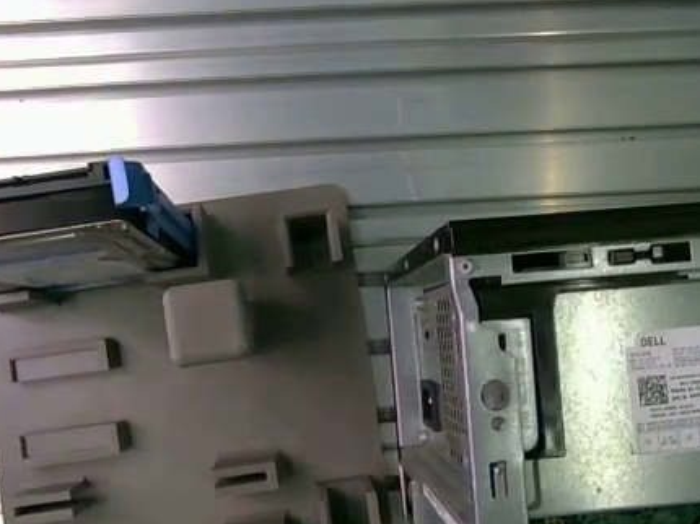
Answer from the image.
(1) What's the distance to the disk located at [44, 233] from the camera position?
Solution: Estimated at 22 centimeters.
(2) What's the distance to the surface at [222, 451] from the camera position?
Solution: Estimated at 35 centimeters.
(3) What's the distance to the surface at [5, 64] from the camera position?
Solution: Estimated at 38 centimeters.
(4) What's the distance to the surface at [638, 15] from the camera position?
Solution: Estimated at 41 centimeters.
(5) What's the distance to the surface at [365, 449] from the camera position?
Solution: Estimated at 36 centimeters.
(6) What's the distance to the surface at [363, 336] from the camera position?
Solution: Estimated at 37 centimeters.
